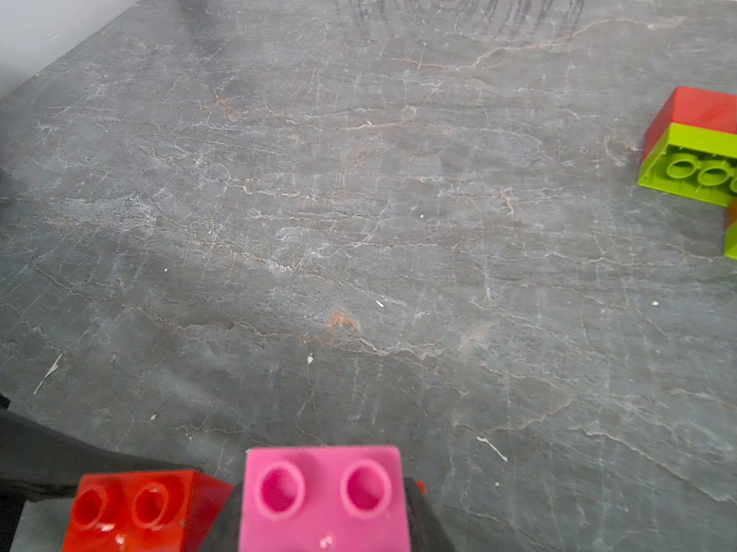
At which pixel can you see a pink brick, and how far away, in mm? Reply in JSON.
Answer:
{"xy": [323, 533], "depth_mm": 63}

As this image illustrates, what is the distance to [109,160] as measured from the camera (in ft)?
1.00

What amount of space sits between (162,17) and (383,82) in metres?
0.33

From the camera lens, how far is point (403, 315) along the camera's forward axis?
220 mm

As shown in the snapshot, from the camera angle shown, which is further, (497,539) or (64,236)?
(64,236)

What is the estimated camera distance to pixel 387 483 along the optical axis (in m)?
0.07

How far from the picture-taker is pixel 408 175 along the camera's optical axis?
283 mm

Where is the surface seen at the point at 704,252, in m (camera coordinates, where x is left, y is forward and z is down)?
(-0.194, 0.241, -0.012)

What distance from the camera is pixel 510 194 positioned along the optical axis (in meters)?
0.27

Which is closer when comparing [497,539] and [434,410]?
[497,539]

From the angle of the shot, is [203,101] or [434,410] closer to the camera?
[434,410]

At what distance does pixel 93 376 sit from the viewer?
200 mm

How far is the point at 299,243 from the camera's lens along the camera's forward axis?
251 mm

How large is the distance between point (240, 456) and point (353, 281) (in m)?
0.12

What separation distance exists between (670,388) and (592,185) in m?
0.13

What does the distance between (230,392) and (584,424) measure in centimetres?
18.2

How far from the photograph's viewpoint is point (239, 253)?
247mm

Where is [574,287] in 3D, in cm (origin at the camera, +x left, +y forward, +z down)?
(-11.7, 22.9, 0.7)
